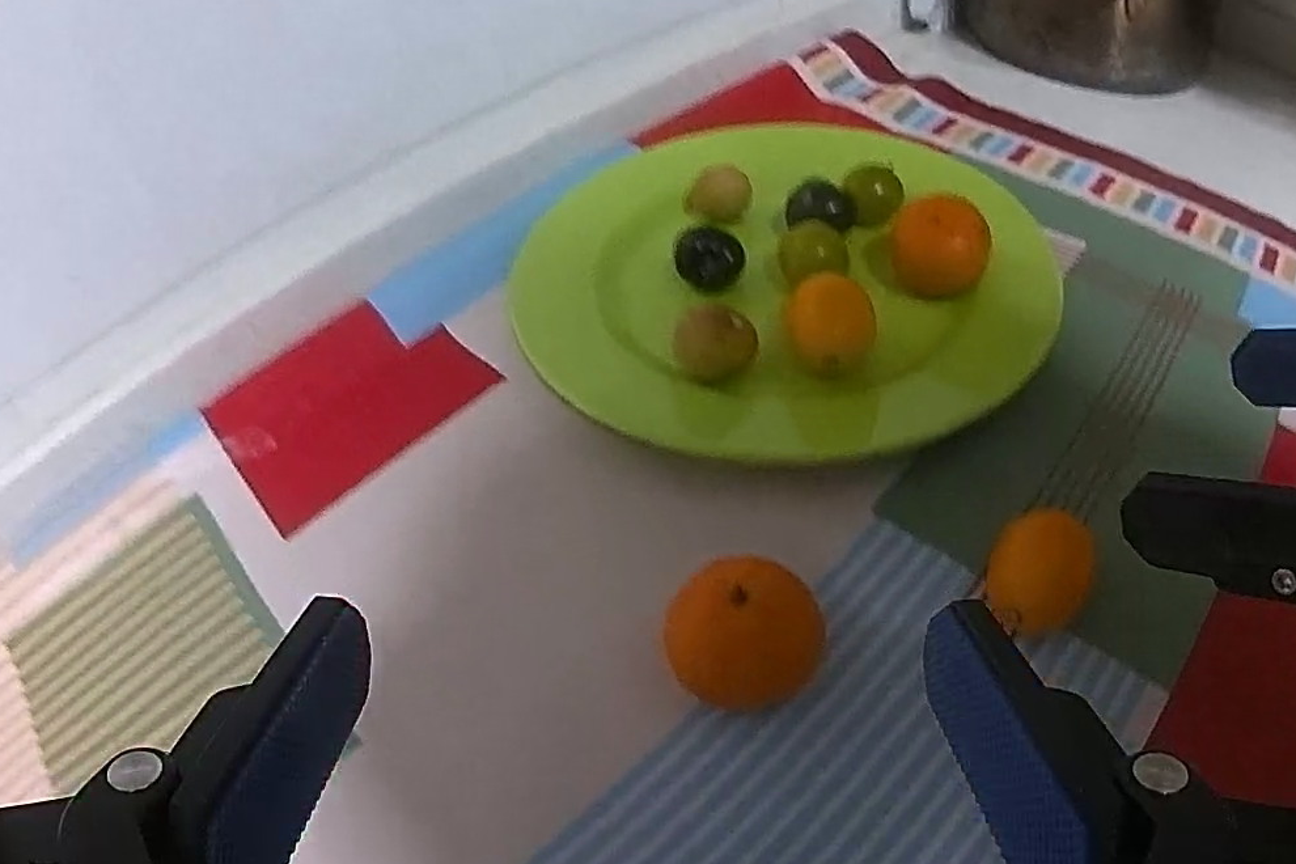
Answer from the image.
When resizing the outline of the big orange at column 738, row 623 to match the steel pot at column 1074, row 3, would a scale factor below 1 be an error?
yes

If a list named the steel pot at column 1074, row 3 as the compact one and the big orange at column 738, row 623 as the bulky one, would the list contain an error?
yes

